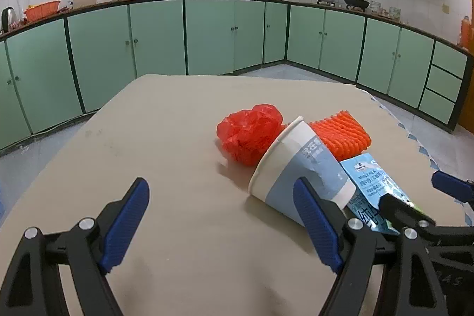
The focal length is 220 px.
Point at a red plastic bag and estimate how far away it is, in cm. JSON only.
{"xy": [246, 133], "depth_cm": 20.9}
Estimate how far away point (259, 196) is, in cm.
18.3
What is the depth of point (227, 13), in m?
1.69
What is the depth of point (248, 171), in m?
0.23
